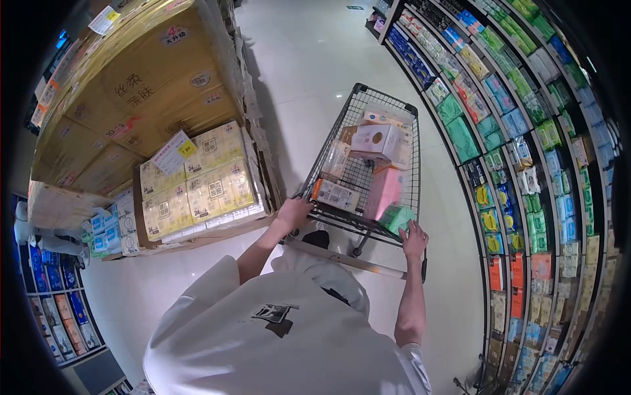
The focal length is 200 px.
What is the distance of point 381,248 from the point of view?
1583mm

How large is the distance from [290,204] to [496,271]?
2.109m

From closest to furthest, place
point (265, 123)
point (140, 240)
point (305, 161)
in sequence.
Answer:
point (140, 240) < point (305, 161) < point (265, 123)

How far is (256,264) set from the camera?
0.437 metres

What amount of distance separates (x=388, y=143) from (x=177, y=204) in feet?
2.784

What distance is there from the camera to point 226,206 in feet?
1.829

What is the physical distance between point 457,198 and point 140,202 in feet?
8.076

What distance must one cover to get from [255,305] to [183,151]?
0.540 m

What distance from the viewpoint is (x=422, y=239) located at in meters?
0.635

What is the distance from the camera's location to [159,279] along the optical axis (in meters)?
1.333

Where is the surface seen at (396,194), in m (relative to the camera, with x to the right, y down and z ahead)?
(0.351, -0.033, 0.882)

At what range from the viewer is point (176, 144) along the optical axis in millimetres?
495

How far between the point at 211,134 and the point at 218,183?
18.1 centimetres

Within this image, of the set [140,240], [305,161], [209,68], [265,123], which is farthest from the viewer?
[265,123]

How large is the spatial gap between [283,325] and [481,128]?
6.454ft

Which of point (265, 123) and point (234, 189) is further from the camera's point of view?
point (265, 123)

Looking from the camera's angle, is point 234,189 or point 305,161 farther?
point 305,161

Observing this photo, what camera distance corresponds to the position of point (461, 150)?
60.71 inches

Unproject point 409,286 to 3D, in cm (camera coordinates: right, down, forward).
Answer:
(25.0, 23.8, 49.3)

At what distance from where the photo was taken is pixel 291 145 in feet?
5.027

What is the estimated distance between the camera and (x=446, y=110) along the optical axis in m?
1.555

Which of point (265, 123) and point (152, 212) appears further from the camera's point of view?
point (265, 123)

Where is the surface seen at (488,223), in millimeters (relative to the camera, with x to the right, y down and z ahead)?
(1607, 211, 1419)
